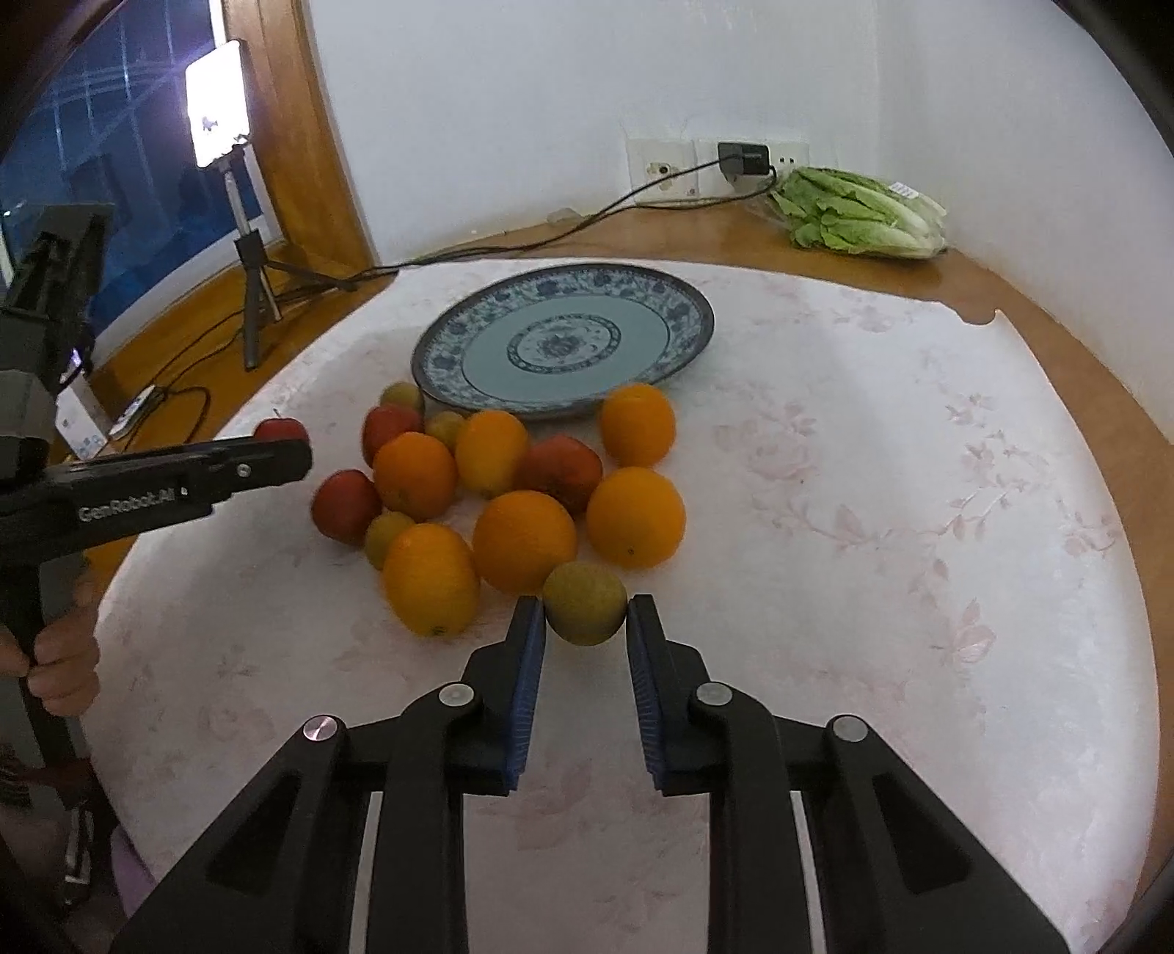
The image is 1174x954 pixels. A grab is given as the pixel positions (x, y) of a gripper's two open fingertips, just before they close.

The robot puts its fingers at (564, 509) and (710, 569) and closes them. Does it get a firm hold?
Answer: No

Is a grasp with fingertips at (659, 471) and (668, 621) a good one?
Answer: Yes

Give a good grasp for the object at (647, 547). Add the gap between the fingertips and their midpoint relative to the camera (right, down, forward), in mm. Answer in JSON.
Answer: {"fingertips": [[560, 543], [710, 534]], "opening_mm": 53, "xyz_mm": [16, 16, 158]}

